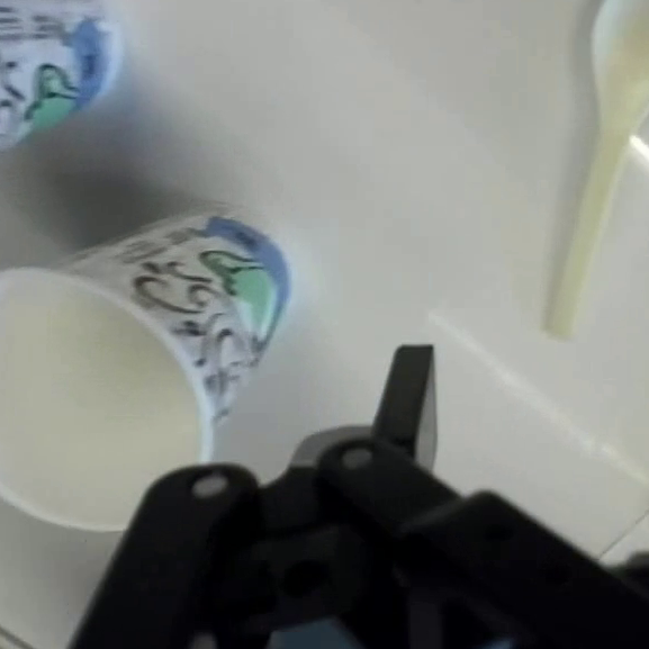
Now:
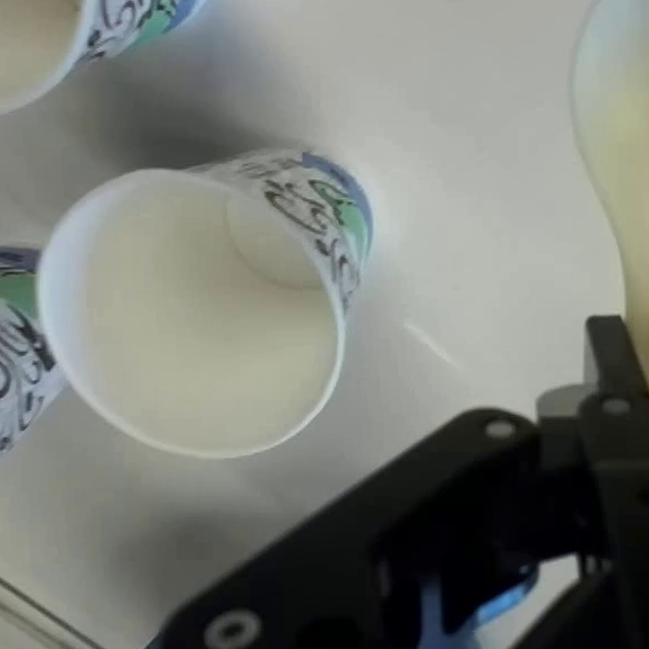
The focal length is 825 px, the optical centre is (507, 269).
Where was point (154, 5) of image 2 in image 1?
[42, 95]
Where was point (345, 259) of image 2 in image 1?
[229, 331]
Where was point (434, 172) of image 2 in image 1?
[350, 225]
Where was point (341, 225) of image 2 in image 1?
[231, 296]
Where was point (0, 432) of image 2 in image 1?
out of view
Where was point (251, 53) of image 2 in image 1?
[163, 119]
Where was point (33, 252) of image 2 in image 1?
out of view
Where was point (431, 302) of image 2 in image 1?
[360, 349]
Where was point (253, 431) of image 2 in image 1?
hidden
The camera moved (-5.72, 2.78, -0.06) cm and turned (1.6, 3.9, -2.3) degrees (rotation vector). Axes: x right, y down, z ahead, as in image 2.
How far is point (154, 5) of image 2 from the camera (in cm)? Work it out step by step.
Same point in image 1: (42, 95)
Lens distortion: small
With the camera's turn undone = (42, 95) rotated by (-1.6, -3.9, 2.3) degrees = (-25, 92)
Shift in x = -25 − 154 = -179 px
Pixels from centre = -25 − 507 = -532 px
Depth = (focal length × move right − pixels from centre × move ahead) ÷ shift = (825 × (-5.72) − (-532) × (-0.06)) ÷ (-179) = (-4719 − 31.92) ÷ (-179) = -4750.92 ÷ (-179) = 26.5 cm
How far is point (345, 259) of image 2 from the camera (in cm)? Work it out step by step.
Same point in image 1: (229, 331)
Lens distortion: small
With the camera's turn undone = (229, 331) rotated by (-1.6, -3.9, 2.3) degrees = (161, 343)
Shift in x = 161 − 345 = -184 px
Pixels from centre = 161 − 507 = -346 px
Depth = (focal length × move right − pixels from centre × move ahead) ÷ shift = (825 × (-5.72) − (-346) × (-0.06)) ÷ (-184) = (-4719 − 20.76) ÷ (-184) = -4739.76 ÷ (-184) = 25.8 cm
